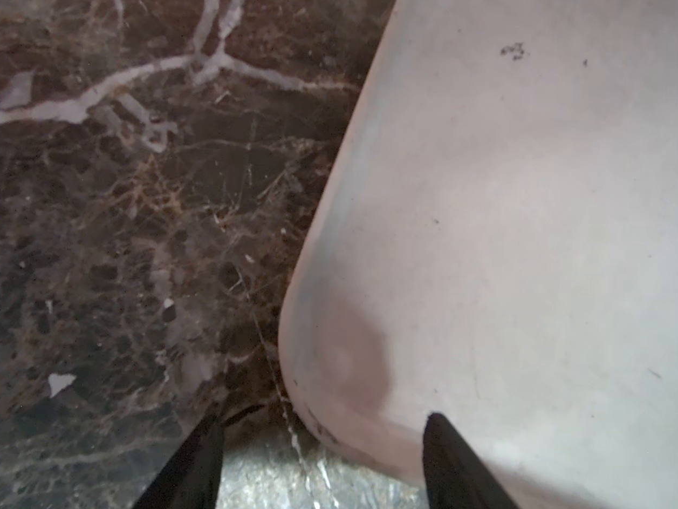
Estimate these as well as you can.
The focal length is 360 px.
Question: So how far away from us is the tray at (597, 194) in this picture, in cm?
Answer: about 12.6 cm

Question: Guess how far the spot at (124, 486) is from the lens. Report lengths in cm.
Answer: about 11.1 cm

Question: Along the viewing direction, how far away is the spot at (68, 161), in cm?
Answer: about 10.5 cm

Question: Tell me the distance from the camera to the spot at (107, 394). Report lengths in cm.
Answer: about 10.9 cm

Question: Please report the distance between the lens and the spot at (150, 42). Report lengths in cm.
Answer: about 10.7 cm

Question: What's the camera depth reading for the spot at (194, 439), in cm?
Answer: about 8.3 cm

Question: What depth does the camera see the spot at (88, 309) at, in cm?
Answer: about 10.8 cm

